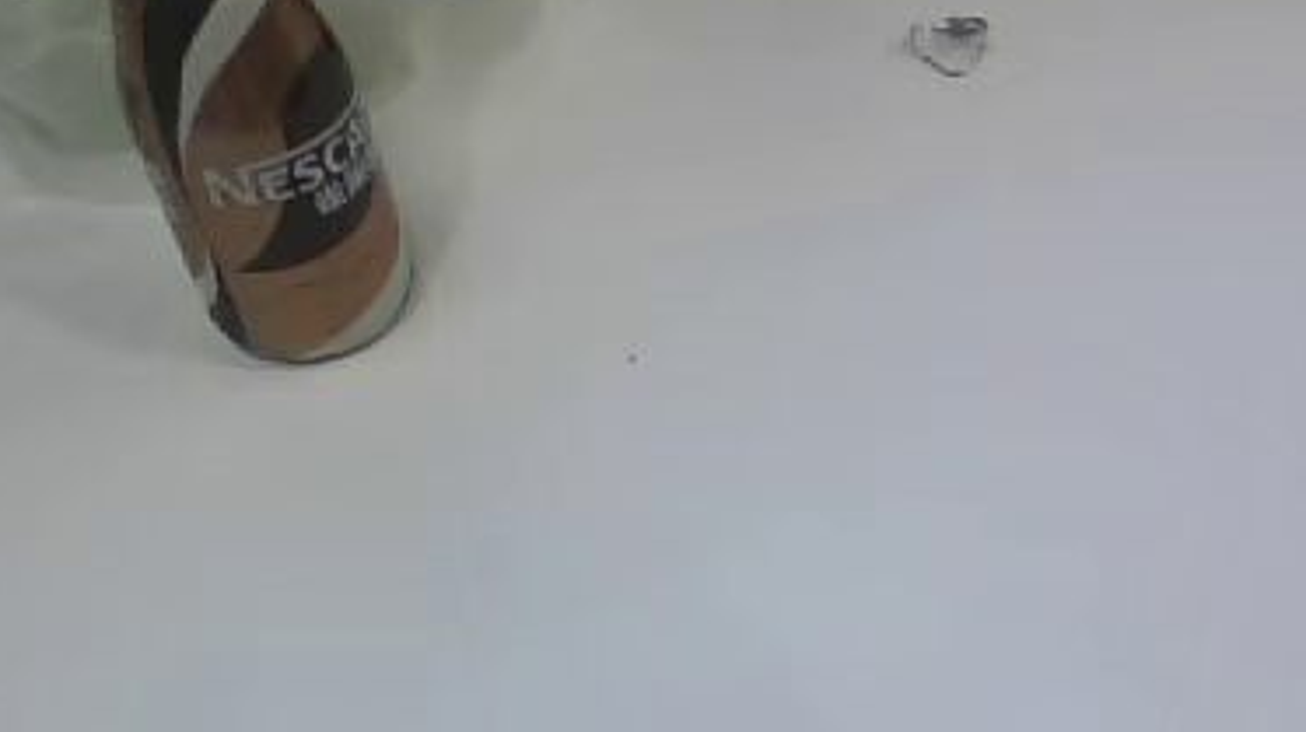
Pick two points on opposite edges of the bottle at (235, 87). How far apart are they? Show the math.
Physical size: about 5.3 cm
Edge pixels: (131, 128), (337, 49)
Size in pixels = sqrt((337 - 131)^2 + (128 - 49)^2) = 221 px
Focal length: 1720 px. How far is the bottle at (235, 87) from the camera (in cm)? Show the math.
Depth = focal length * physical size / size in pixels = 1720 * 5.3 / 221 = 41.2 cm
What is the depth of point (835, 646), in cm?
42.3
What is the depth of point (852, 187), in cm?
53.0
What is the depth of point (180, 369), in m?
0.486
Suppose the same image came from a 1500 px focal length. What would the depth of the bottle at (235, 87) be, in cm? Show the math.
Depth = focal length * physical size / size in pixels = 1500 * 5.3 / 221 = 36.0 cm
